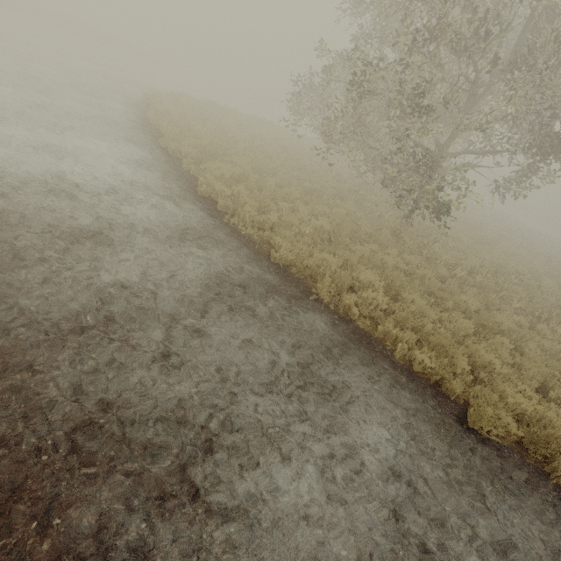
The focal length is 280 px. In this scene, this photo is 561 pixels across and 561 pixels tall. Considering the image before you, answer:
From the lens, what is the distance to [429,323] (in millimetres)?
6699

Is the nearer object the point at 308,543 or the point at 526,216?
the point at 308,543

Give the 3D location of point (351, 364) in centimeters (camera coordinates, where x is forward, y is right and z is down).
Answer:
(531, 134, 158)

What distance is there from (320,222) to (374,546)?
7.59 metres

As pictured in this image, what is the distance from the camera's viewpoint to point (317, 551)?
9.62 ft

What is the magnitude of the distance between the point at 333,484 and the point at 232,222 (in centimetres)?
663

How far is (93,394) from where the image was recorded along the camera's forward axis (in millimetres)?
3348

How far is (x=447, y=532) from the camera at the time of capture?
3547mm

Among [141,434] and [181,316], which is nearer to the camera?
[141,434]

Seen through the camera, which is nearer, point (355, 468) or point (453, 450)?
point (355, 468)

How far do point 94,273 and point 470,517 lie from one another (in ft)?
22.2

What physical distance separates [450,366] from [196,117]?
671 inches

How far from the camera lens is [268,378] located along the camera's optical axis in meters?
4.42

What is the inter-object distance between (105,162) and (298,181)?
8.22 meters

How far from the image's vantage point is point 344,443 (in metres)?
3.99

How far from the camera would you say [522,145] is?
972cm

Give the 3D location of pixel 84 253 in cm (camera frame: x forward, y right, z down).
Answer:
(516, -360, -49)

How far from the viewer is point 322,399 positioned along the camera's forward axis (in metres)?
4.46

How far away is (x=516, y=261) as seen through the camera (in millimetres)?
16812

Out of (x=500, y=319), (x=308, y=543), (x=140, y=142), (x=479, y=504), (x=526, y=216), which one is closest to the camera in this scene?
(x=308, y=543)

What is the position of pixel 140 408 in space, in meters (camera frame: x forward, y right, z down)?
(3.40, -1.70, 1.56)

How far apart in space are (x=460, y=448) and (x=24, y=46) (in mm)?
31458

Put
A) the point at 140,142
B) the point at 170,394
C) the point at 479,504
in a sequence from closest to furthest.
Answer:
1. the point at 170,394
2. the point at 479,504
3. the point at 140,142
